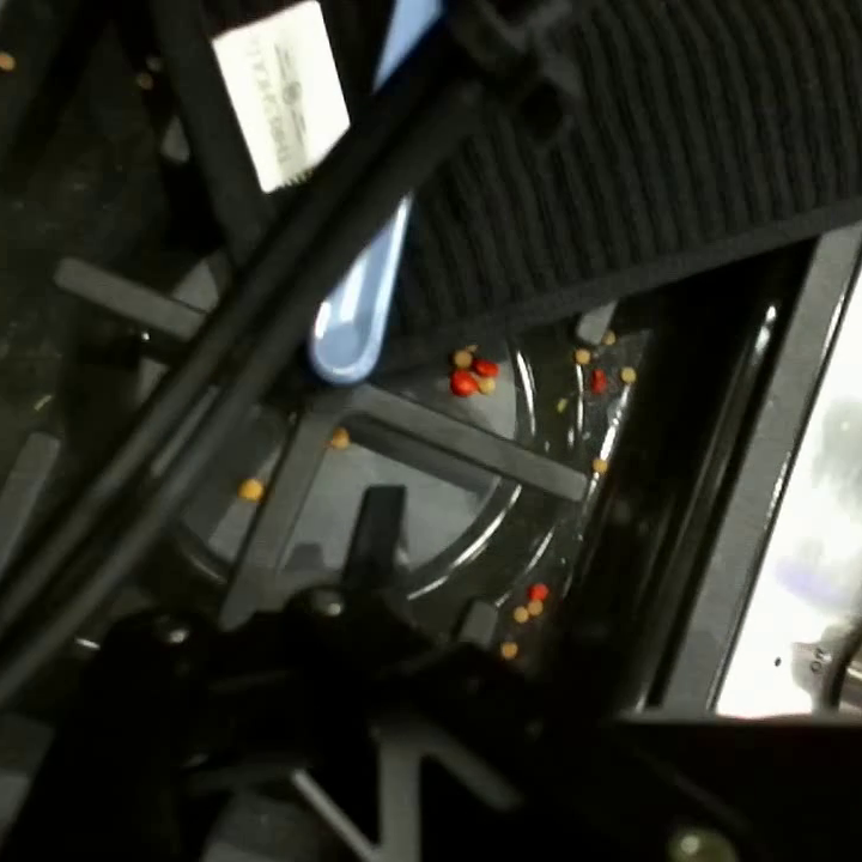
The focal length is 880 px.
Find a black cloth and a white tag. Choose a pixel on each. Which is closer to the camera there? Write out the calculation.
Black cloth: at (781, 115), depth ≈ 25.0 cm
White tag: at (271, 52), depth ≈ 22.4 cm
Depths: 22.4 < 25.0
Closer: white tag
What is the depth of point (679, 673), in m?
0.25
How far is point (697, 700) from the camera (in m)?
0.25
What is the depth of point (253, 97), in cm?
22.6
